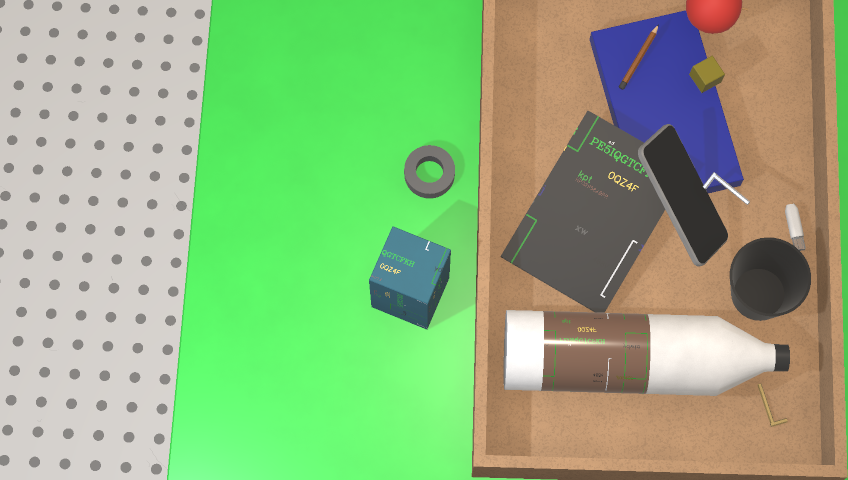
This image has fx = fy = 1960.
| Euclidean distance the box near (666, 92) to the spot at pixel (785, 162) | 0.16 metres. |
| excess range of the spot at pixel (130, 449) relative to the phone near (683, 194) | 0.68 metres. |
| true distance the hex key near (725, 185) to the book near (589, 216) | 0.16 metres. |
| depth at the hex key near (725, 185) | 2.21 metres. |
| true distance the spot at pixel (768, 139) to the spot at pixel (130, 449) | 1.10 metres. |
